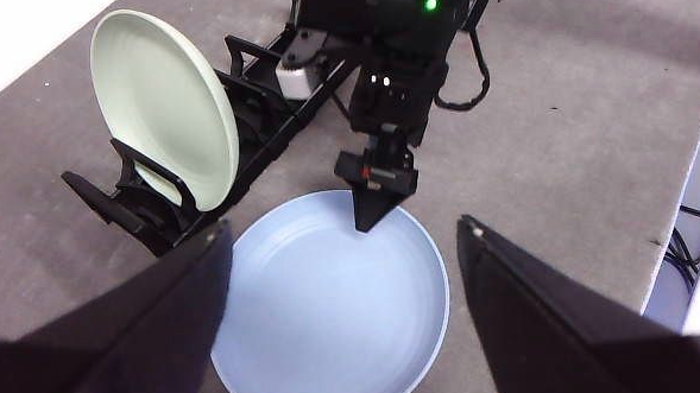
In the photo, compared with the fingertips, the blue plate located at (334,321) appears lower.
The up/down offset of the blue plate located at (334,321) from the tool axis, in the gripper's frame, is 23.9 cm down.
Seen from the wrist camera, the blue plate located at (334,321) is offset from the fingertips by 0.9 cm to the left.
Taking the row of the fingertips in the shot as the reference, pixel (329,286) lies below it.
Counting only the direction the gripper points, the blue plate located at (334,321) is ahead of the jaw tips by 25.1 cm.
